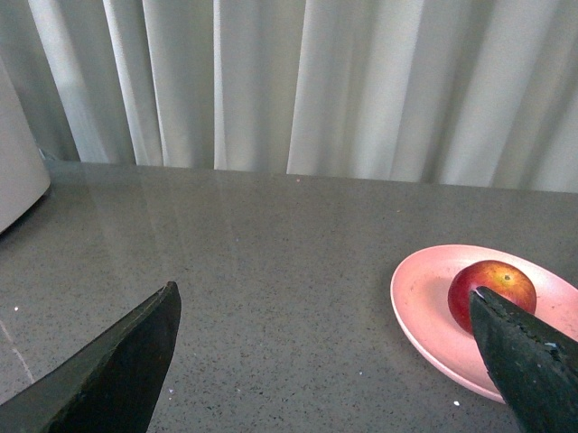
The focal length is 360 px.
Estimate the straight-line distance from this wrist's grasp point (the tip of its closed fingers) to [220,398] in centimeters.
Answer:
27.3

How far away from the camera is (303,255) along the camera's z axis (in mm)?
512

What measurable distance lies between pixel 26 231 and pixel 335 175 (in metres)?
0.560

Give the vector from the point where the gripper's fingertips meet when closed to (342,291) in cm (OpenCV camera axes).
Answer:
(5.8, 6.5, 34.5)

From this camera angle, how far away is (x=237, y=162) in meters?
0.748

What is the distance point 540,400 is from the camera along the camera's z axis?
7.5 cm

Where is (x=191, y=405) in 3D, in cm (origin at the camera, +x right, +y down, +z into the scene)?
(-8.6, 16.4, 32.0)

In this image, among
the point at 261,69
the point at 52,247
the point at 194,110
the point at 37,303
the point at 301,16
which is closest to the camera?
the point at 37,303

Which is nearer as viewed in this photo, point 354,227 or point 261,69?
point 354,227

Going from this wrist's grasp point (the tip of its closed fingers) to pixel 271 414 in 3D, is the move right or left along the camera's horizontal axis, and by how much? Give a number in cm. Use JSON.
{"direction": "left", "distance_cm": 2.4}

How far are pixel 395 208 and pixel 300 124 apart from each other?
0.765 ft

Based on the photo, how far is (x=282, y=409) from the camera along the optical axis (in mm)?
316

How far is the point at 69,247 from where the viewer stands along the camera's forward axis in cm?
52.8

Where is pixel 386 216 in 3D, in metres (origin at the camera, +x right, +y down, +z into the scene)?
(0.166, -0.010, 0.608)

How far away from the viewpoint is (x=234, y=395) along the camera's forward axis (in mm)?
328

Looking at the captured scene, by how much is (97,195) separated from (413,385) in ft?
2.030

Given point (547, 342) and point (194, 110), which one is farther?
point (194, 110)

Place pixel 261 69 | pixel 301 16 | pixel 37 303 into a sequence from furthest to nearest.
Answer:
pixel 261 69, pixel 301 16, pixel 37 303

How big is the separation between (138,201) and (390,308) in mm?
477

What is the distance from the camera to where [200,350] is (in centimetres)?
37.1

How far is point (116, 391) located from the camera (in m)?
0.071

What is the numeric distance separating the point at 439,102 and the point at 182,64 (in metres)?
0.462

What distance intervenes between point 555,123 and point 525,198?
14.2 cm

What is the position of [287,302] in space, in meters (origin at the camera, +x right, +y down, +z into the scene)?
(-0.001, 0.097, 0.431)

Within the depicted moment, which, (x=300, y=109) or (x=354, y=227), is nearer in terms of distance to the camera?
(x=354, y=227)

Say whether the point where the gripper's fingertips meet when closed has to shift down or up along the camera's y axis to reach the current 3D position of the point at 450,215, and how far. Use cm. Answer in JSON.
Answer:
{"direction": "up", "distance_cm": 3.3}

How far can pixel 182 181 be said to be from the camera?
731 millimetres
